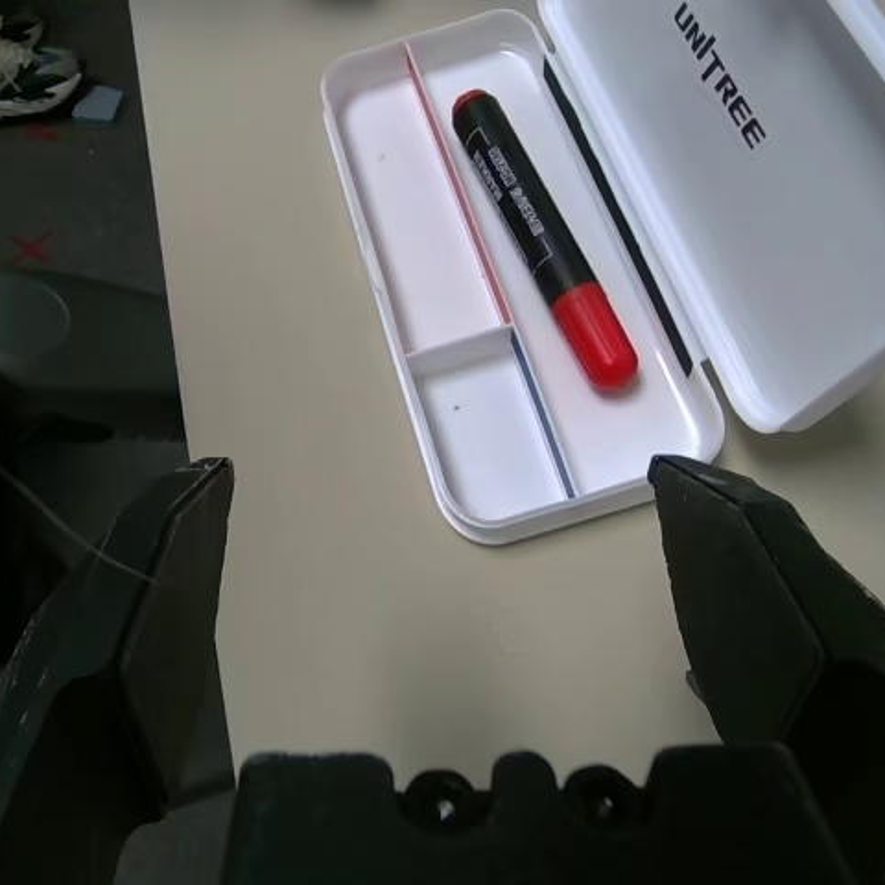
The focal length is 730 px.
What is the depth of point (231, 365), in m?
0.252
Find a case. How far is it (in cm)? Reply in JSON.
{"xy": [762, 176], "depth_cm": 19.0}
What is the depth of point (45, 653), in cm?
7.5
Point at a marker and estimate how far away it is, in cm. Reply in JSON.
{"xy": [566, 281], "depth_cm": 23.0}
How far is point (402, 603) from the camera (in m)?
0.215
